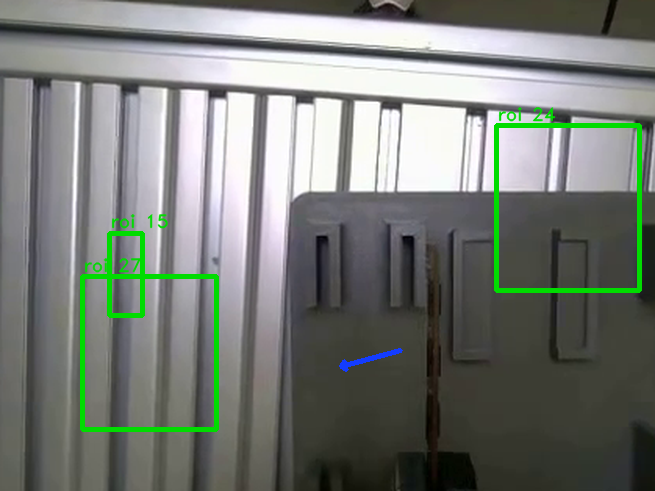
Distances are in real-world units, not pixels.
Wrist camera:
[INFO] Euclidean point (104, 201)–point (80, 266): 3.2 centimeters
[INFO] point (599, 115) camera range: 27.9 centimeters
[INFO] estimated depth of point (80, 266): 29.3 centimeters
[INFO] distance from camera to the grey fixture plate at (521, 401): 27.5 centimeters
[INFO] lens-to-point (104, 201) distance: 29.1 centimeters
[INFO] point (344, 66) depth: 28.5 centimeters
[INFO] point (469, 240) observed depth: 26.8 centimeters
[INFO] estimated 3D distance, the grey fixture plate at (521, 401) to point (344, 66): 17.3 centimeters
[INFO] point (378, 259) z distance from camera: 27.5 centimeters
